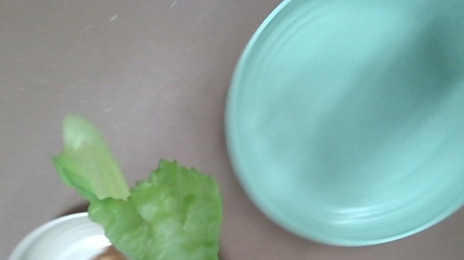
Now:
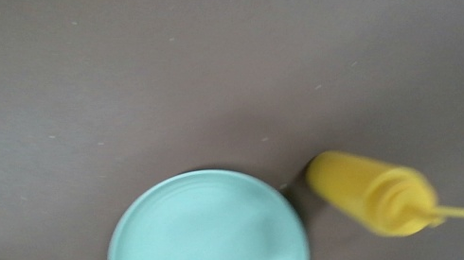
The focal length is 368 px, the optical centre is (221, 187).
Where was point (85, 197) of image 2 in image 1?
[179, 82]
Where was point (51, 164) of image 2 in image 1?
[126, 54]
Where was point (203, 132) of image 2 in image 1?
out of view
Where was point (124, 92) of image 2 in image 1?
out of view
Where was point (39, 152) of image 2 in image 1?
[107, 43]
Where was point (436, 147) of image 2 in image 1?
out of view
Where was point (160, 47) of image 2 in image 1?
out of view
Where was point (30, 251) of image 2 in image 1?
[138, 172]
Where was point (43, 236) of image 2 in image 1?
[145, 150]
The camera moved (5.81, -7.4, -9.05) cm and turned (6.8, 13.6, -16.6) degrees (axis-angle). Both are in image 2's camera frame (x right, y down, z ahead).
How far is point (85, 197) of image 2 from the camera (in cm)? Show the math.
In image 1: (179, 82)
Lens distortion: small
Without the rotation = (179, 82) rotated by (-6.8, -13.6, 16.6) degrees = (117, 103)
Parallax in y = 103 - 197 = -94 px
Pixels from centre = 103 - 187 = -84 px
Depth = (focal length * move down - pixels from centre * move ahead) / parallax = (368 * (-7.4) - (-84) * (-9.05)) / (-94) = (-2723.2 - 760.2) / (-94) = -3483.4 / (-94) = 37.1 cm
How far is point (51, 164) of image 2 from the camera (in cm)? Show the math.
In image 1: (126, 54)
Lens distortion: small
Without the rotation = (126, 54) rotated by (-6.8, -13.6, 16.6) degrees = (72, 58)
Parallax in y = 58 - 164 = -106 px
Pixels from centre = 58 - 187 = -129 px
Depth = (focal length * move down - pixels from centre * move ahead) / parallax = (368 * (-7.4) - (-129) * (-9.05)) / (-106) = (-2723.2 - 1167.45) / (-106) = -3890.65 / (-106) = 36.7 cm
